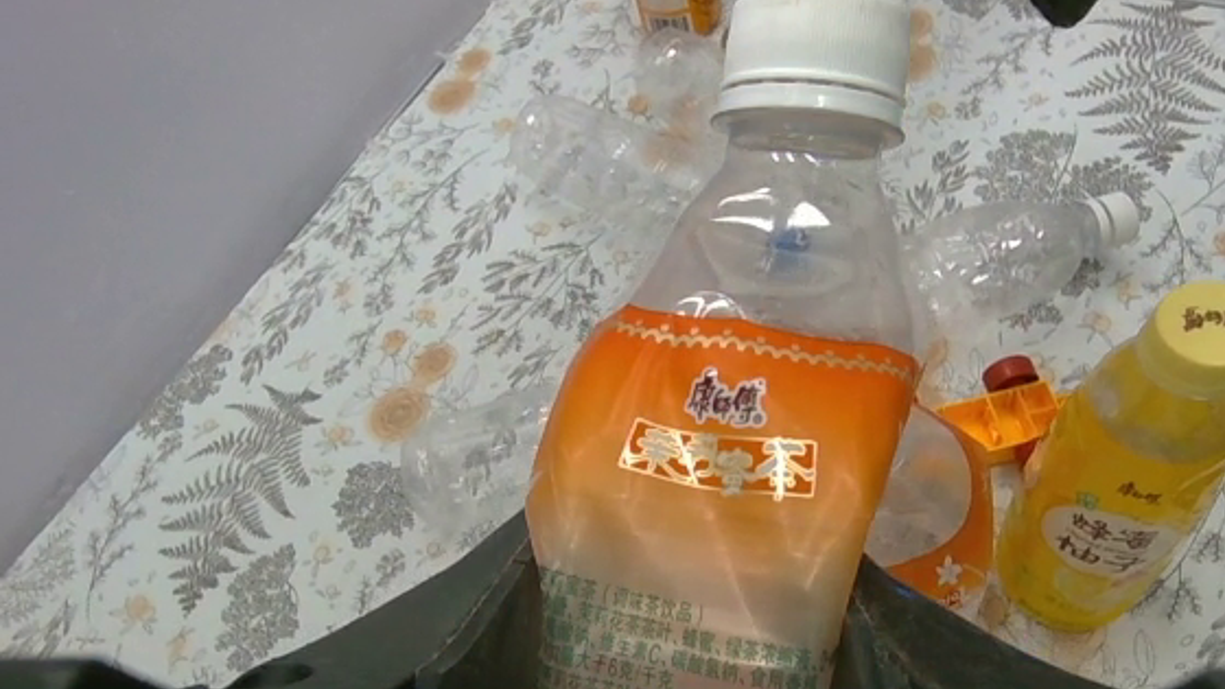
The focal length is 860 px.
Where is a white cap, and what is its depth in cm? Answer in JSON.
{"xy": [814, 44], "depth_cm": 12.8}
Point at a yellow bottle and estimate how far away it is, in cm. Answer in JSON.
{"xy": [1125, 473], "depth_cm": 28.1}
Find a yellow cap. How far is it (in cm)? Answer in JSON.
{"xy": [1204, 340], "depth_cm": 23.5}
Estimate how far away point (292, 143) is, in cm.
64.3
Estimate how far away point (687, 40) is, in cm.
62.1
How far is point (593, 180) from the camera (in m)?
0.587
